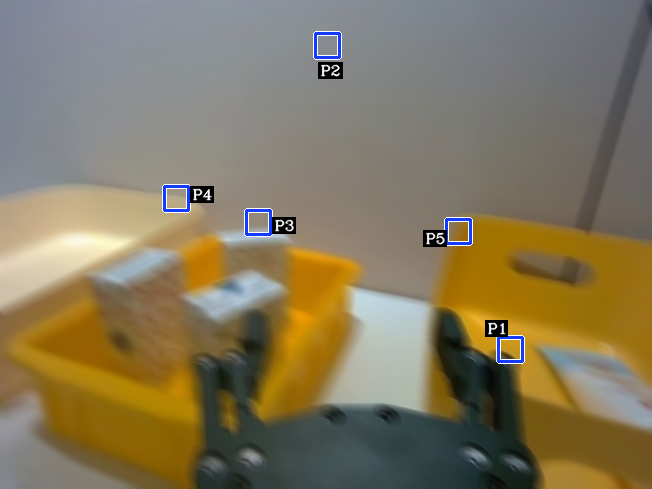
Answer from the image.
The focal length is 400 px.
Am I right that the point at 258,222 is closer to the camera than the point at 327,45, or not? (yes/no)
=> No.
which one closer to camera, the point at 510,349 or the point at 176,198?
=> point at 510,349
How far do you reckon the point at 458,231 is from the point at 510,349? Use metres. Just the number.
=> 0.136
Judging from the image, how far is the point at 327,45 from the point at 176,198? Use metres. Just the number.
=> 0.293
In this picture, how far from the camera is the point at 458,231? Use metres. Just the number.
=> 0.416
